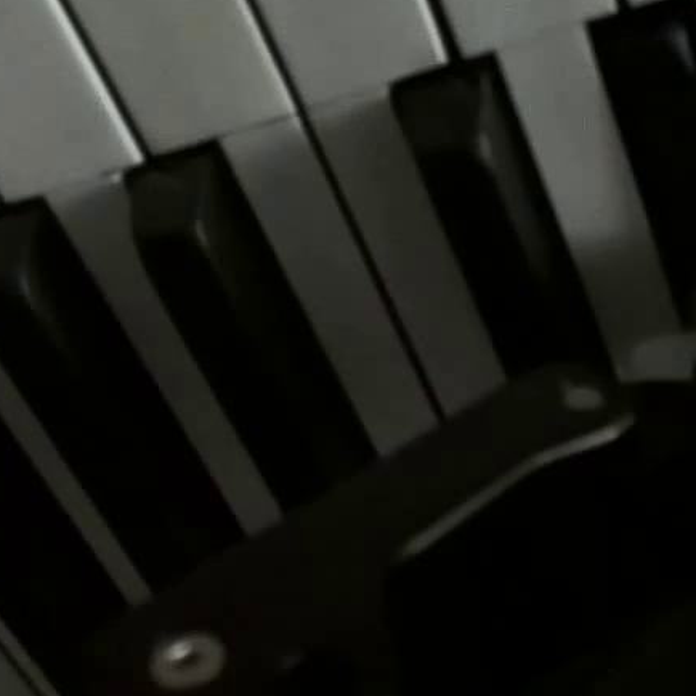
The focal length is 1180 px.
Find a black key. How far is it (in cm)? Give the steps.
Pixel: (230, 299)
Edges: (191, 350), (296, 297)
Size in pixels = sqrt((296 - 191)**2 + (350 - 297)**2) = 118 px
True size ~ 1.6 cm
Depth = focal length * true size / size in pixels = 1180 * 1.6 / 118 = 16.0 cm
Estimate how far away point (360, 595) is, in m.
0.092
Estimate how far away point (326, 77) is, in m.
0.157
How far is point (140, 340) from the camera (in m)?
0.178
